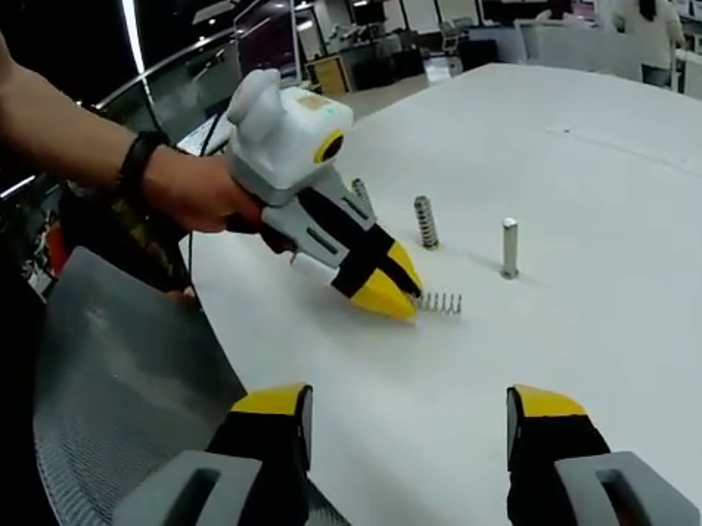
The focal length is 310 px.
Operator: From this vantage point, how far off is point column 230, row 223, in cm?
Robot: Approximately 23.6 cm.
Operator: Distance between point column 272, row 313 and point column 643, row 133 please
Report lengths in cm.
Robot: They're about 65.8 cm apart.
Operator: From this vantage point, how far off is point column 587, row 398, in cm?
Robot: It's 15.0 cm away.
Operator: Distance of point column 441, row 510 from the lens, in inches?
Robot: 5.6 in, roughly.
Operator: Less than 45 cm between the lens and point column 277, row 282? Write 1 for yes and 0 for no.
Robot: 1
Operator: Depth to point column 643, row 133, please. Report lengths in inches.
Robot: I'd say 13.1 in.
